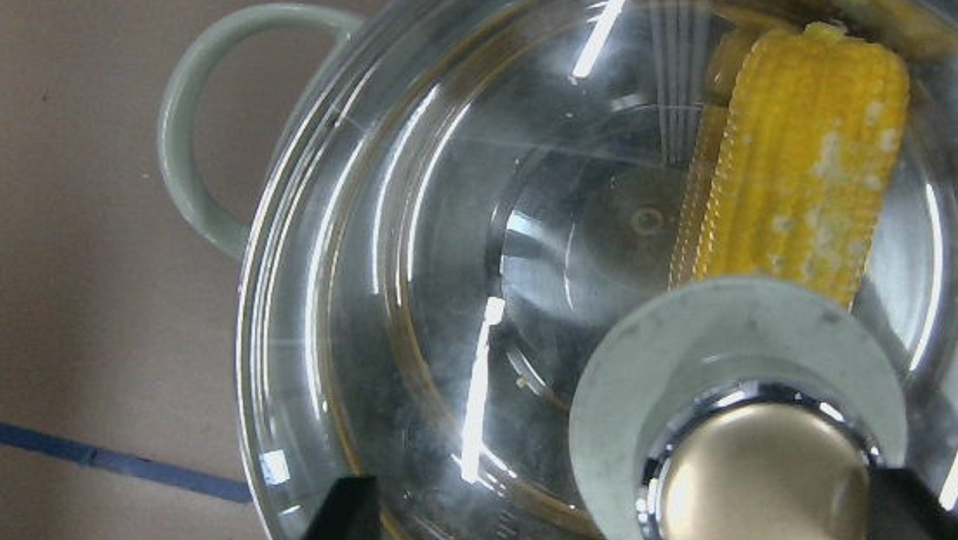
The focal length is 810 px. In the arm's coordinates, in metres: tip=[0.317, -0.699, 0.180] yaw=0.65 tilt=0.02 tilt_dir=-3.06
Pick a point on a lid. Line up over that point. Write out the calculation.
Lid: pixel (469, 214)
Spot straight below the gripper: (617, 484)
Error right in the picture: about -0.045 m
Error up in the picture: about 0.042 m
Picture right, in the arm's axes = (cos(yaw), sin(yaw)) = (cos(0.65), sin(0.65)) = (0.796, 0.605)
Picture up, in the arm's axes = (-sin(yaw), cos(yaw)) = (-0.605, 0.796)
Move = error right * picture right + error up * picture up = -0.045 * (0.796, 0.605) + 0.042 * (-0.605, 0.796) = (-0.061, 0.006) m
Target = tip + move = (0.317, -0.699) + (-0.061, 0.006) = (0.256, -0.693) m
Distance to move = sqrt((-0.061)^2 + 0.006^2) = 0.061 m
Lined up before moving (within 0.02 m)? 0.061 >= 0.02, so no
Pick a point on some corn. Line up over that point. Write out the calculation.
Corn: pixel (816, 120)
Spot straight below the gripper: (617, 484)
Error right in the picture: about 0.060 m
Error up in the picture: about 0.071 m
Picture right, in the arm's axes = (cos(yaw), sin(yaw)) = (cos(0.65), sin(0.65)) = (0.796, 0.605)
Picture up, in the arm's axes = (-sin(yaw), cos(yaw)) = (-0.605, 0.796)
Move = error right * picture right + error up * picture up = 0.060 * (0.796, 0.605) + 0.071 * (-0.605, 0.796) = (0.005, 0.093) m
Target = tip + move = (0.317, -0.699) + (0.005, 0.093) = (0.322, -0.606) m
Distance to move = sqrt(0.005^2 + 0.093^2) = 0.093 m
Lined up before moving (within 0.02 m)? 0.093 >= 0.02, so no
